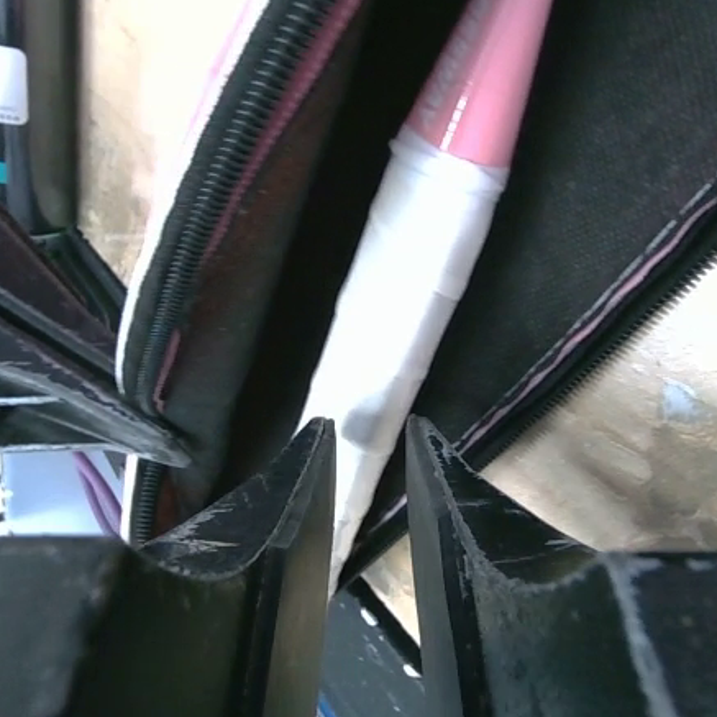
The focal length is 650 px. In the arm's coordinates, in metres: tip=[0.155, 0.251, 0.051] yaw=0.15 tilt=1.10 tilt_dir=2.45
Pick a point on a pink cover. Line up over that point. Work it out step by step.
Pink cover: pixel (468, 110)
Where the gripper would land: (485, 405)
Offset right in the image: about 0.021 m (measured in the arm's xy plane; from this camera angle, the point appears left of the landing spot)
Offset up in the image: about 0.068 m
Image right, in the arm's axes = (cos(yaw), sin(yaw)) = (cos(0.15), sin(0.15)) = (0.989, 0.149)
Image up, in the arm's axes = (-sin(yaw), cos(yaw)) = (-0.149, 0.989)
Move = offset right * image right + offset up * image up = 0.021 * (0.989, 0.149) + 0.068 * (-0.149, 0.989) = (0.011, 0.070) m
Target = tip + move = (0.155, 0.251) + (0.011, 0.070) = (0.166, 0.321) m
Length of the move = sqrt(0.011^2 + 0.070^2) = 0.071 m
Already lined up (within 0.02 m)? 0.071 >= 0.02, so no
